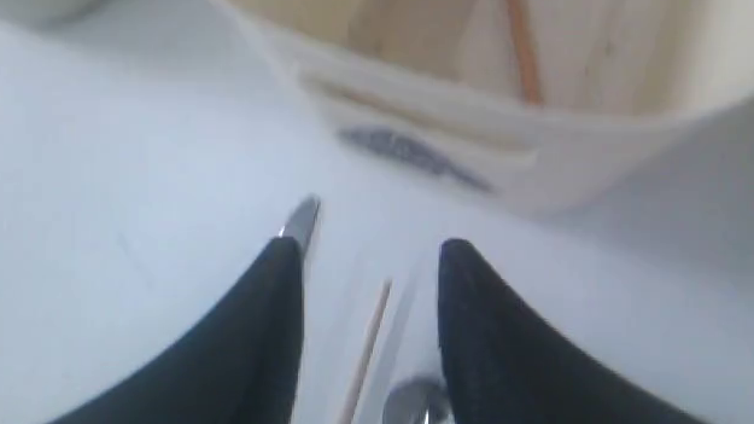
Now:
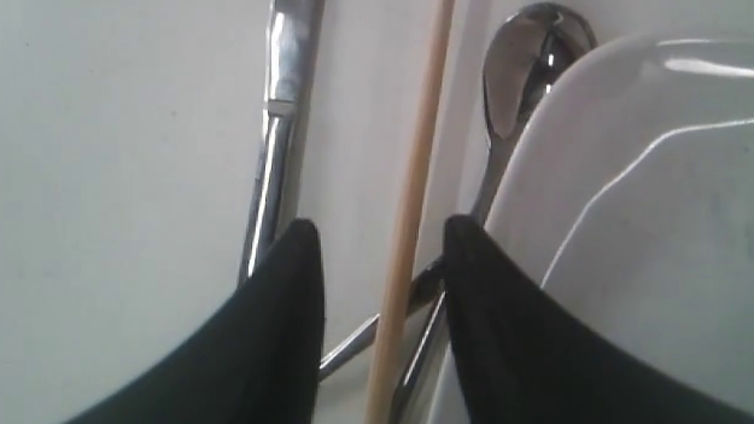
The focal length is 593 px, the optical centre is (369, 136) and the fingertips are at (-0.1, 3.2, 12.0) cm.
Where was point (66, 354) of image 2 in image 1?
out of view
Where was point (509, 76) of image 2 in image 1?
[403, 420]
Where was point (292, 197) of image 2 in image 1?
out of view
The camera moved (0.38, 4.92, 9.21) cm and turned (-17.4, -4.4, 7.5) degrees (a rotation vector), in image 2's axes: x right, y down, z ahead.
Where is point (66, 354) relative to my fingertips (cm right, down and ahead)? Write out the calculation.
Same point in image 1: out of view, so can't triangulate
Depth ≈ 20.0 cm
Right of the camera = (x − centre x) × depth ÷ focal length = (66 − 369) × 20.0 ÷ 593 = -10.2 cm
Down from the camera = (y − centre y) × depth ÷ focal length = (354 − 136) × 20.0 ÷ 593 = 7.4 cm
From the fingertips = (right, down, depth) − fingertips = (-10.2, 7.4, 20.0) − (-0.1, 3.2, 12.0) = (-10.1, 4.2, 8.0) cm
Would the fingertips close on that exact spot? no
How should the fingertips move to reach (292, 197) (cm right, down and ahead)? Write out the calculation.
Same point in image 1: out of view, so can't triangulate
Depth ≈ 19.0 cm
Right of the camera = (x − centre x) × depth ÷ focal length = (292 − 369) × 19.0 ÷ 593 = -2.5 cm
Down from the camera = (y − centre y) × depth ÷ focal length = (197 − 136) × 19.0 ÷ 593 = 2.0 cm
From the fingertips = (right, down, depth) − fingertips = (-2.5, 2.0, 19.0) − (-0.1, 3.2, 12.0) = (-2.4, -1.2, 7.0) cm
Would the fingertips close on that exact spot? no
